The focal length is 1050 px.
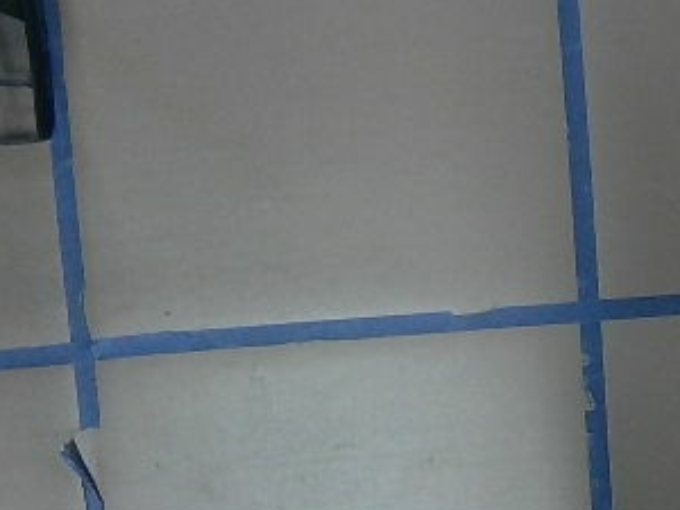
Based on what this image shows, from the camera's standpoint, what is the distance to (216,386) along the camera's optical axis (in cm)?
50.6

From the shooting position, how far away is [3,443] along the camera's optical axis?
1.718ft

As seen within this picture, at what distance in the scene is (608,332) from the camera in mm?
474

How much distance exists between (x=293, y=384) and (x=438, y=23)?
181 mm

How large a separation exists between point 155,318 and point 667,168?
250mm

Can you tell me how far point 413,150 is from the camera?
49.0 cm

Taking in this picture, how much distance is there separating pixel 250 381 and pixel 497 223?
13.8 cm

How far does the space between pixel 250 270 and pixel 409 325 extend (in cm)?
7.9

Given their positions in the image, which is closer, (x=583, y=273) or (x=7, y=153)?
(x=583, y=273)

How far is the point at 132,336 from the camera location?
20.20 inches

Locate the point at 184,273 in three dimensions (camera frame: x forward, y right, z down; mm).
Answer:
(509, -72, 9)

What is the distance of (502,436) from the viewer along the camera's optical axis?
483 millimetres

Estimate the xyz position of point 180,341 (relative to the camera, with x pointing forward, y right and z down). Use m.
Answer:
(0.509, -0.075, 0.041)

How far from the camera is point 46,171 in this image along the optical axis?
520 mm

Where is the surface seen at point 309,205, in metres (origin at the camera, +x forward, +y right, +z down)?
(0.499, -0.014, -0.023)

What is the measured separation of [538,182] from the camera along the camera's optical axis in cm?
48.0

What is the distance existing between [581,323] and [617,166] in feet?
0.243

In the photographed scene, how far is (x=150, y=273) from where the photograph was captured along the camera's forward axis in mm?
512

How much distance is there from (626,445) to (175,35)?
0.932ft

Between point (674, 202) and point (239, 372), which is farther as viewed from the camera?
point (239, 372)

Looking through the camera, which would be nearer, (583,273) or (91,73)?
(583,273)
